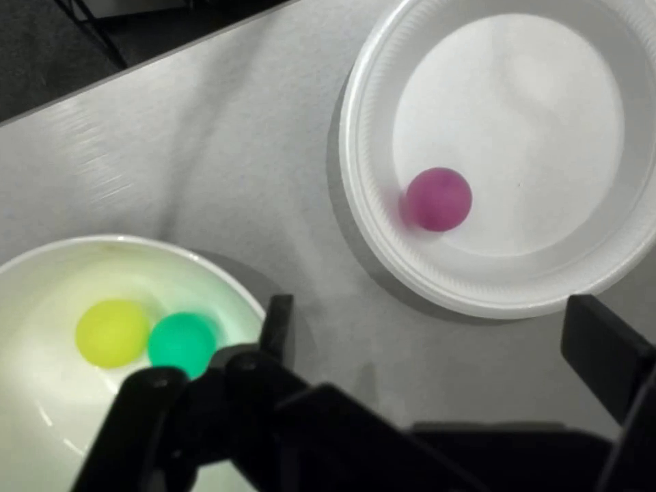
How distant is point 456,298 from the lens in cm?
31.4

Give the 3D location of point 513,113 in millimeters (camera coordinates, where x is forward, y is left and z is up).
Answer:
(316, -117, 83)

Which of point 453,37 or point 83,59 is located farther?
point 83,59

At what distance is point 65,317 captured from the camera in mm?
297

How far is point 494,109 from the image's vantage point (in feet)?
1.031

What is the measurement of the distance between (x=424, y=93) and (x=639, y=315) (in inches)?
8.63

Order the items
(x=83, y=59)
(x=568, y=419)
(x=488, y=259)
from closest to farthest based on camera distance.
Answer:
(x=488, y=259) → (x=568, y=419) → (x=83, y=59)

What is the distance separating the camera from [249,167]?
0.313 meters

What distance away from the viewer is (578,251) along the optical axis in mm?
328

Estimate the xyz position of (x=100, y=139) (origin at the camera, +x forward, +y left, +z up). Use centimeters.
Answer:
(30.2, 13.6, 6.4)

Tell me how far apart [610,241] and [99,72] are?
1018 mm

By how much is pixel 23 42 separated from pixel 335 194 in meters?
0.984

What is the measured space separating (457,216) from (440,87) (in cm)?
8.3

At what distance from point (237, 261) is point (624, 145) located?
0.261 metres

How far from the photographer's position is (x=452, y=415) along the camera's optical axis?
1.161ft

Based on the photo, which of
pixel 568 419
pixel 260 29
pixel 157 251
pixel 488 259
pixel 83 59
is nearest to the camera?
pixel 157 251

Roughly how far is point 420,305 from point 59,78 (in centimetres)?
98.9

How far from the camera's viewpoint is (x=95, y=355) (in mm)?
285

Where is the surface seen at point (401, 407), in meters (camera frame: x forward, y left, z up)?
(0.349, -0.051, -0.113)

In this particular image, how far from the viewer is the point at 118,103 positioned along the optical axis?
29.9 cm

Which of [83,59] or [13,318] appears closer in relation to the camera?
[13,318]

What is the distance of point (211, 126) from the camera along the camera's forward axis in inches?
12.08

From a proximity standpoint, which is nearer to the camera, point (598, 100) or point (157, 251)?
point (157, 251)
